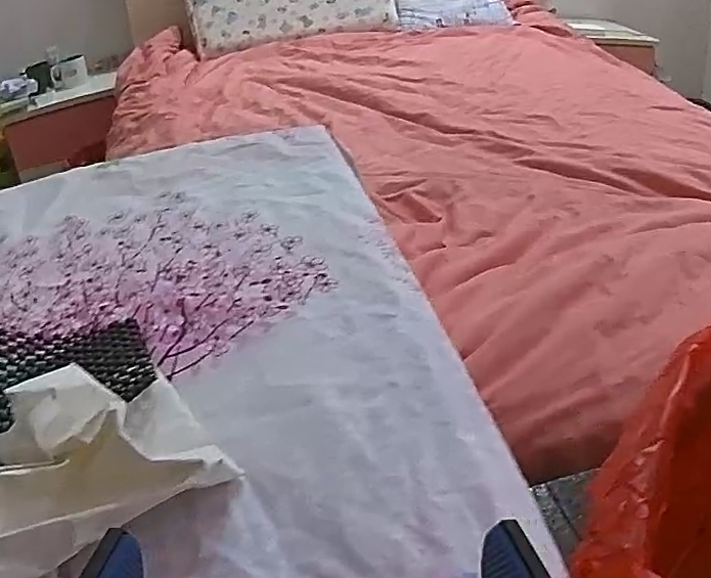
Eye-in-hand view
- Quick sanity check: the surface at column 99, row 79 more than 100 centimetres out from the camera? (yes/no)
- Yes
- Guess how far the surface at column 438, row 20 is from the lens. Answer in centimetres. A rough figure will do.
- 199 centimetres
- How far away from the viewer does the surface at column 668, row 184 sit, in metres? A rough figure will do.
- 1.00 metres
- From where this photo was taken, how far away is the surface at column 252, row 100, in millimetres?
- 1434 millimetres
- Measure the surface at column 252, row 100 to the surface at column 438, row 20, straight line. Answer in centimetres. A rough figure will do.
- 89 centimetres
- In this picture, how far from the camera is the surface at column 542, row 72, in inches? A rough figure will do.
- 62 inches
